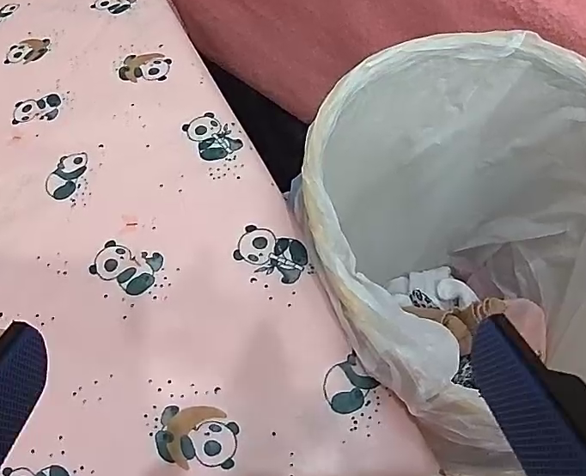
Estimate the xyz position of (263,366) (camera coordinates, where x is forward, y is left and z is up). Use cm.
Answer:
(22.3, 1.2, -5.5)

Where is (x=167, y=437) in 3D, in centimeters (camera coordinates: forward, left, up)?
(20.7, 5.1, -8.5)

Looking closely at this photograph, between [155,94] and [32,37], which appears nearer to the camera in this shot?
[155,94]

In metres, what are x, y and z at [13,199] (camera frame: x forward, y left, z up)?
(0.267, 0.156, 0.018)

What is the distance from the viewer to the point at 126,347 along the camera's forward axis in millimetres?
227

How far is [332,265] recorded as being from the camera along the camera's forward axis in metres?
0.23

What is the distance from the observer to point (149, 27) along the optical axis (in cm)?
33.9

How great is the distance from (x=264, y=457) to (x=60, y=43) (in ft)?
1.00

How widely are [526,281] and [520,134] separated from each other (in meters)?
0.15

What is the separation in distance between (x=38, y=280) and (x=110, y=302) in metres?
0.04

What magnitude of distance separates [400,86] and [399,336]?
17.2 centimetres

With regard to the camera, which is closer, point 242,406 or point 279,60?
point 242,406

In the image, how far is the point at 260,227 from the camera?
258 mm

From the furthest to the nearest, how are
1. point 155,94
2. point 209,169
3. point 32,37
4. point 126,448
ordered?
point 32,37 → point 155,94 → point 209,169 → point 126,448

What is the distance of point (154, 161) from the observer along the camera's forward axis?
0.28 m

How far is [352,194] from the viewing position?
36.6 centimetres

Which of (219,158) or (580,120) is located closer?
(219,158)

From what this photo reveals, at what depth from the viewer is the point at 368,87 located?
11.60 inches

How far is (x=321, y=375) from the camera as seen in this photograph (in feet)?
0.72

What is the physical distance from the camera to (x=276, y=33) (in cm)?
46.8

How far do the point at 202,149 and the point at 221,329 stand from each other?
10.4cm

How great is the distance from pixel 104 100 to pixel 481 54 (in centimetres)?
24.1

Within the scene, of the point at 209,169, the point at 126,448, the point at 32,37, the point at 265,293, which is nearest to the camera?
the point at 126,448
